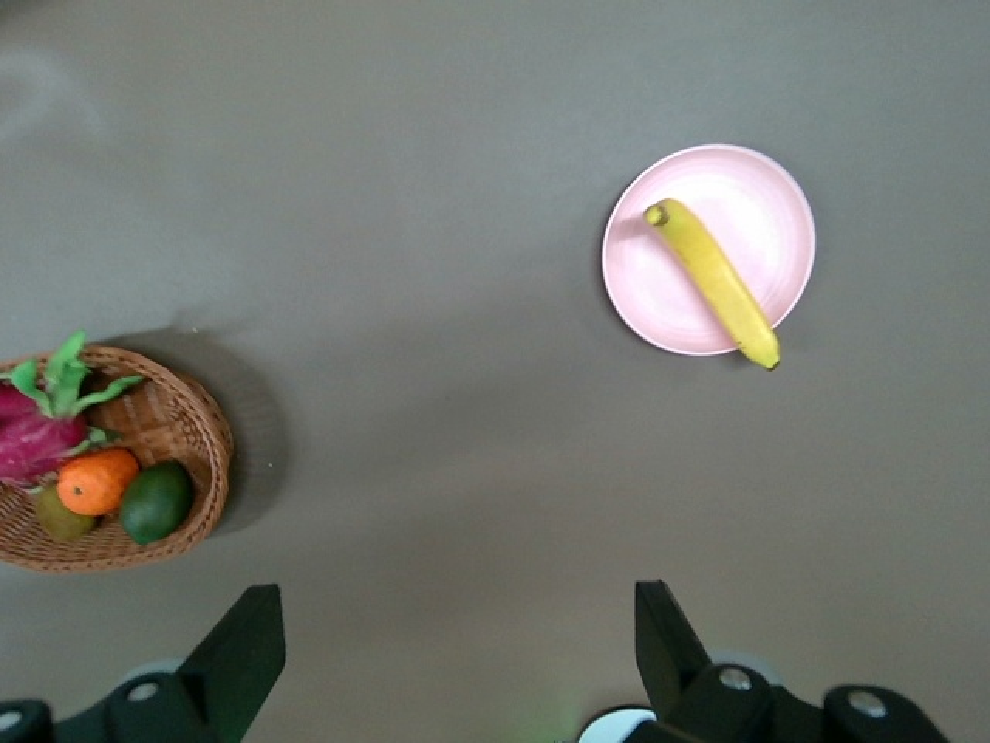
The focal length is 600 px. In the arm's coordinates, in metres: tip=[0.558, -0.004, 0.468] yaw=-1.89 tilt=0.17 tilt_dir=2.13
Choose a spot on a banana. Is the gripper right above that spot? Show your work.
Banana: at (689, 239)
Where the gripper would land: (532, 321)
Error right in the picture ~ 0.141 m
Error up in the picture ~ 0.082 m
Picture right, in the arm's axes = (cos(yaw), sin(yaw)) = (cos(-1.89), sin(-1.89)) = (-0.314, -0.949)
Picture up, in the arm's axes = (-sin(yaw), cos(yaw)) = (0.949, -0.314)
Move = error right * picture right + error up * picture up = 0.141 * (-0.314, -0.949) + 0.082 * (0.949, -0.314) = (0.034, -0.160) m
Target = tip + move = (0.558, -0.004) + (0.034, -0.160) = (0.592, -0.164) m
Distance to move = sqrt(0.034**2 + (-0.160)**2) = 0.164 m
Lined up (within 0.02 m)? 0.164 >= 0.02, so no
